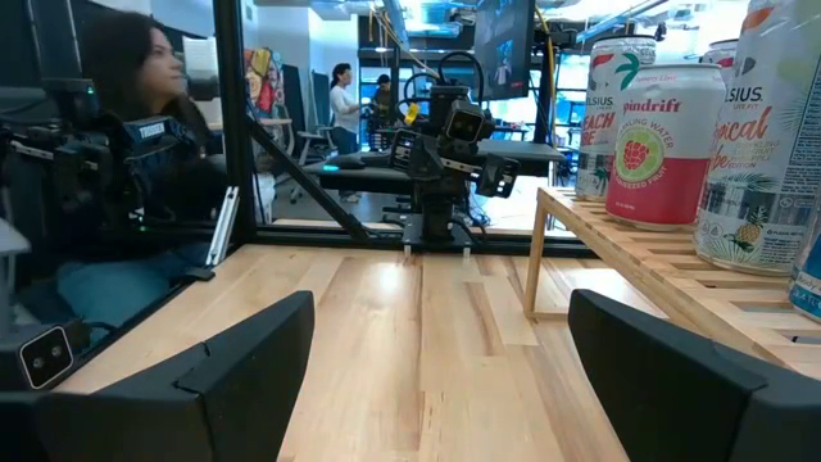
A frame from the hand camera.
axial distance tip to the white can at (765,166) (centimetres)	12.4
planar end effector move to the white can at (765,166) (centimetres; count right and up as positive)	18.2, 1.2
